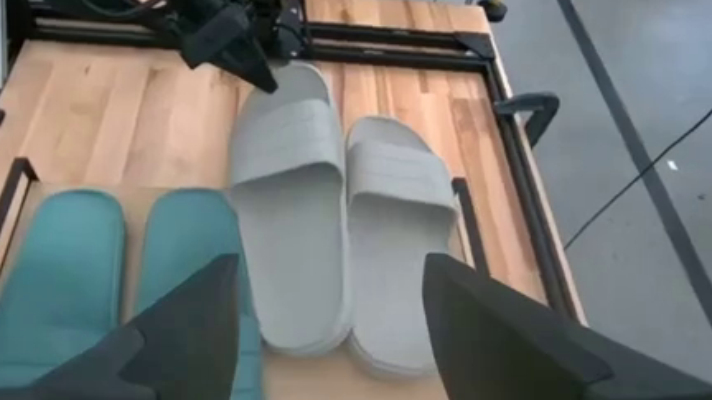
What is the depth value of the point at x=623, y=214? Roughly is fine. 199 centimeters.
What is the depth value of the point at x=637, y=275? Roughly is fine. 185 centimeters.
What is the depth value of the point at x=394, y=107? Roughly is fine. 82 centimeters.
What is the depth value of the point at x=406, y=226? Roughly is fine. 45 centimeters.
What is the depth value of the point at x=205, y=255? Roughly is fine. 42 centimeters.
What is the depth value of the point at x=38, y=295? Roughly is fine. 37 centimeters.
